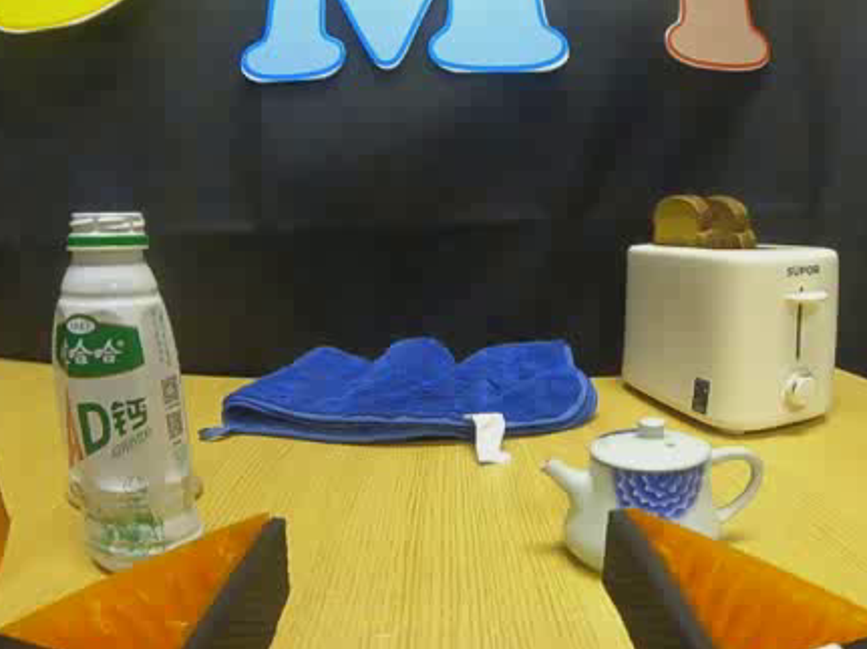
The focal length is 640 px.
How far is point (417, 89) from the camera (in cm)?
67.6
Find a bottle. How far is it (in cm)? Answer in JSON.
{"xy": [117, 396], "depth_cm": 24.3}
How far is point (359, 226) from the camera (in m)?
0.68
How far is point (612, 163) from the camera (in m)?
0.69
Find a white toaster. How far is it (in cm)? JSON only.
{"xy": [731, 330], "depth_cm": 45.7}
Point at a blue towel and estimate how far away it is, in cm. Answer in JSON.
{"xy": [407, 390], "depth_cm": 50.8}
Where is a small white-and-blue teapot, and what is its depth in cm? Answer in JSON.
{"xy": [654, 487], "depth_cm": 26.1}
